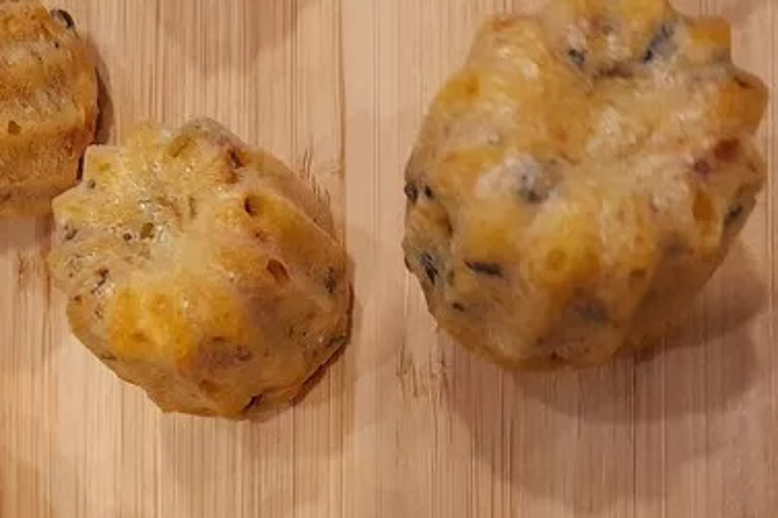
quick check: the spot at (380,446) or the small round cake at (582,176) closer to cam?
The small round cake at (582,176)
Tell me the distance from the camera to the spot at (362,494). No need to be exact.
~261 millimeters
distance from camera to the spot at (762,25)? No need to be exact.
~232 millimeters
